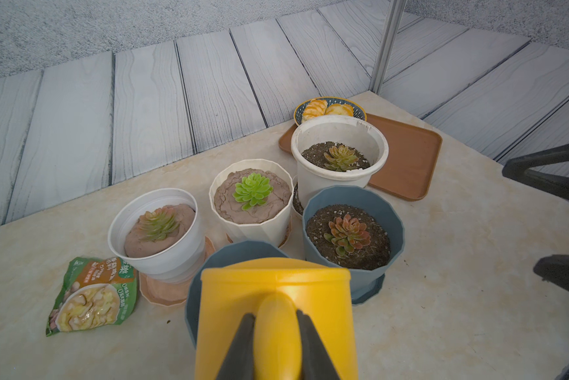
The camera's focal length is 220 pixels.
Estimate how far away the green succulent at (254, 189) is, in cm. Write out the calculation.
True span ≈ 5.8 cm
Edge pixels: (235, 199), (269, 183)
Span in the image = sqrt((269 - 235)^2 + (199 - 183)^2) = 38 px
Distance from the camera = focal length * true span / span in the image = 220 * 5.8 / 38 = 33.6 cm
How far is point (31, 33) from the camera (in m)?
0.372
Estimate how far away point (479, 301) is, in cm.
35.5
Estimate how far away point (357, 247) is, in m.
0.307
